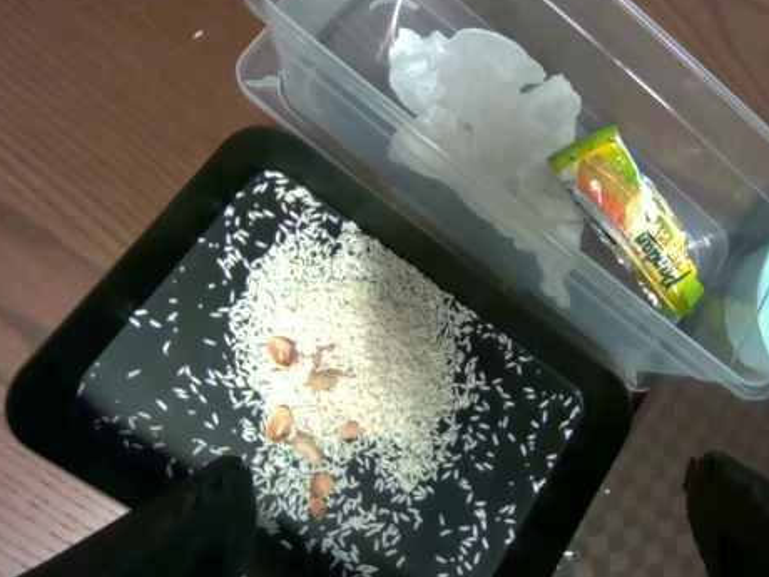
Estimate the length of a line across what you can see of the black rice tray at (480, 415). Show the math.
Physical size: about 28.6 cm
Edge pixels: (119, 263), (557, 561)
Size in pixels = sqrt((557 - 119)^2 + (561 - 263)^2) = 530 px
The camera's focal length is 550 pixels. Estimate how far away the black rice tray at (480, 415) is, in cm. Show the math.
Distance = focal length * physical size / size in pixels = 550 * 28.6 / 530 = 29.7 cm
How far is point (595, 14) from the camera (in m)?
0.29
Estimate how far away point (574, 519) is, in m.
0.32
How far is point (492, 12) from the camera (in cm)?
33.8
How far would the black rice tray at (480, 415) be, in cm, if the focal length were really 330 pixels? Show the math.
Distance = focal length * physical size / size in pixels = 330 * 28.6 / 530 = 17.8 cm
